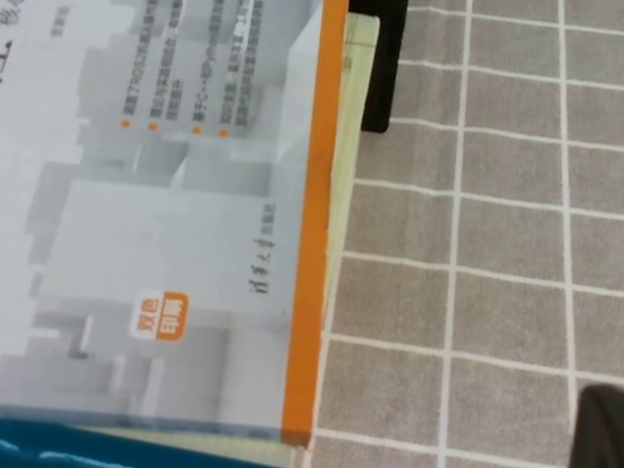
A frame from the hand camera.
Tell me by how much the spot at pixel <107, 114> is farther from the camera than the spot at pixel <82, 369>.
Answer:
1.6 in.
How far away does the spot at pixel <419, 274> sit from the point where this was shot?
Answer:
13.3 in.
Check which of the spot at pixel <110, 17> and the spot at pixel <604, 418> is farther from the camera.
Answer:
The spot at pixel <110, 17>.
